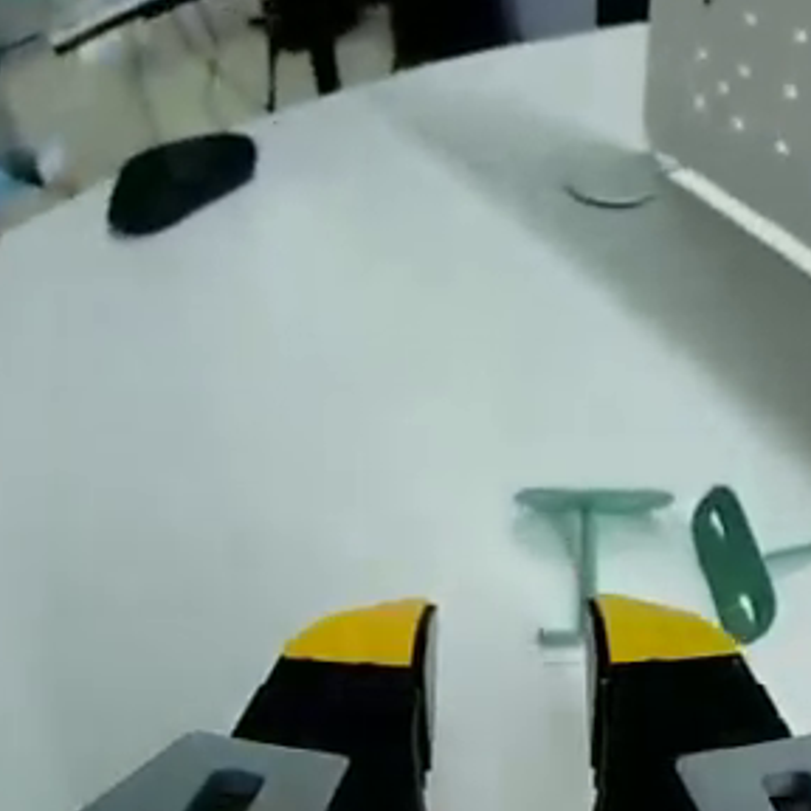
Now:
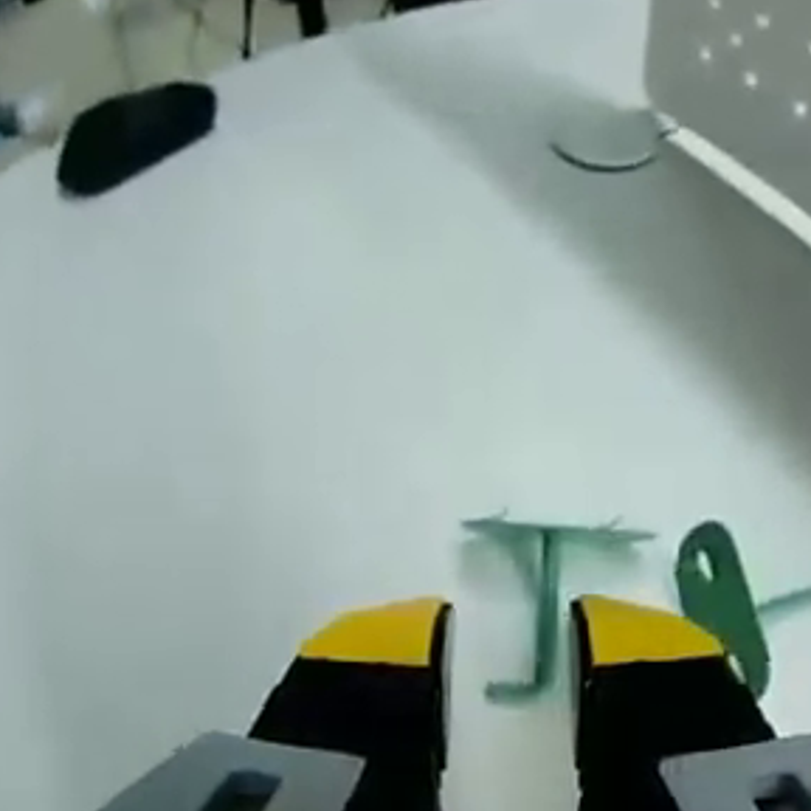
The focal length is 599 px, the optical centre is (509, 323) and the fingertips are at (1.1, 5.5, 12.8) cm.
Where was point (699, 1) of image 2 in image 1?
[691, 50]
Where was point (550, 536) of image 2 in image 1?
[586, 509]
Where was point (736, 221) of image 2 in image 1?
[735, 248]
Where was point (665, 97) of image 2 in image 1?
[664, 138]
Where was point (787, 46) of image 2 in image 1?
[770, 90]
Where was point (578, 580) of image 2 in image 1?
[610, 547]
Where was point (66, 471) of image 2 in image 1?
[137, 481]
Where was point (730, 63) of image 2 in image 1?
[720, 109]
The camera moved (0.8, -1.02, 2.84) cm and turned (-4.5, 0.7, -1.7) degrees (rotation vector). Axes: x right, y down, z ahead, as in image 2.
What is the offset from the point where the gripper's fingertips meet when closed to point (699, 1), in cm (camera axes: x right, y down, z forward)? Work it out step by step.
Same point in image 1: (691, 50)
Lens distortion: too large to triangulate
Depth ≈ 21.2 cm
Right of the camera ≈ 7.8 cm
Down from the camera ≈ -13.3 cm
Offset = (right, down, depth) - fingertips = (7.8, -13.3, 21.2) - (1.1, 5.5, 12.8) = (6.7, -18.8, 8.4) cm
Between the fingers? no
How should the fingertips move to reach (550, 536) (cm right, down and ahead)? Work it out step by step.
Same point in image 1: (586, 509)
Lens distortion: small
Without the rotation = (586, 509) rotated by (4.5, -0.7, 1.7) degrees = (572, 460)
Disparity in y = 460 - 536 = -76 px
Pixels from centre = 460 - 323 = 137 px
Depth = (focal length · move down - pixels from centre · move ahead) / disparity = (599 · (-1.02) - 137 · 2.84) / (-76) = (-610.98 - 389.08) / (-76) = -1000.06 / (-76) = 13.2 cm
Right of the camera ≈ 0.9 cm
Down from the camera ≈ 4.9 cm
Offset = (right, down, depth) - fingertips = (0.9, 4.9, 13.2) - (1.1, 5.5, 12.8) = (-0.2, -0.6, 0.4) cm
Between the fingers? yes
